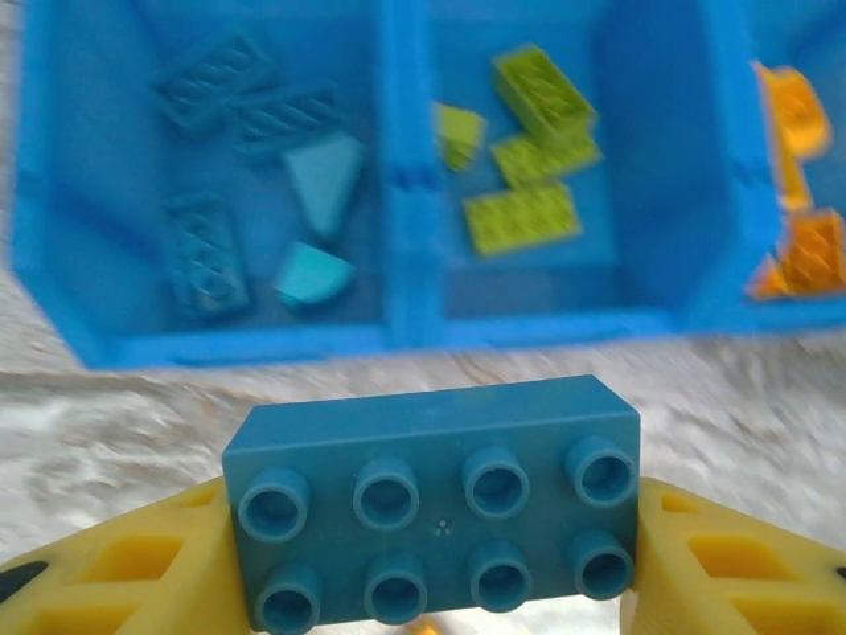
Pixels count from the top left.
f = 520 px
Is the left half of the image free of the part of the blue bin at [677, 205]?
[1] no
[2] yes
2
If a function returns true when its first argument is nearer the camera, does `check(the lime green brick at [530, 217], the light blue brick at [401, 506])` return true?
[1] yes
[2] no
2
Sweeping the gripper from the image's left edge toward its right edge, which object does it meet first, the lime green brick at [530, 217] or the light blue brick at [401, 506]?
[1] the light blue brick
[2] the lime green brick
1
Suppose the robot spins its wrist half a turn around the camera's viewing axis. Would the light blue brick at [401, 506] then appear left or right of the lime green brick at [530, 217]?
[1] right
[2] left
1
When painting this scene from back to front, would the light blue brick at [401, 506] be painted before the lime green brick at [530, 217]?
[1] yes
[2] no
2
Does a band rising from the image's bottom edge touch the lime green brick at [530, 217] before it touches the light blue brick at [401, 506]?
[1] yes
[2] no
2
